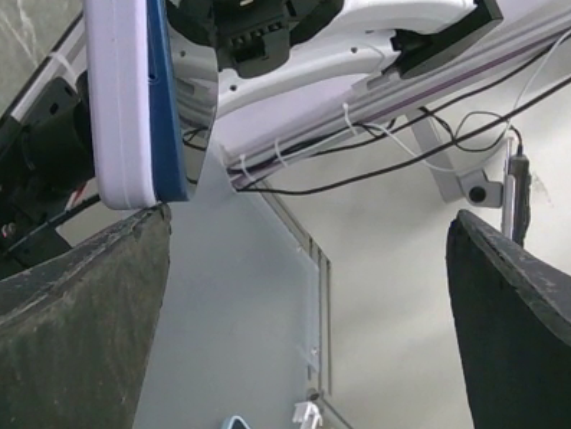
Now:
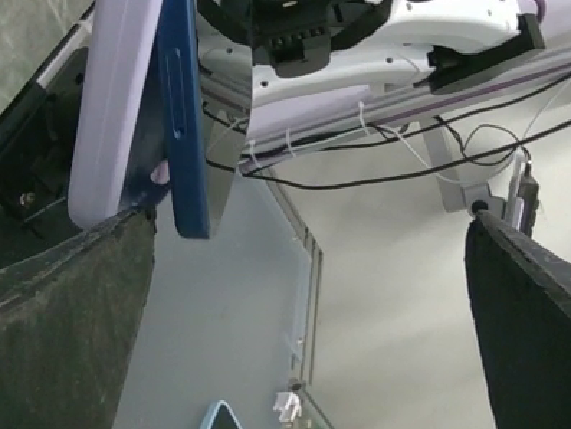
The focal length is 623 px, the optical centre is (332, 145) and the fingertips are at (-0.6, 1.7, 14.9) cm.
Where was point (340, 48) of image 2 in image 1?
[299, 41]
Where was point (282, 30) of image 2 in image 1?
[241, 29]
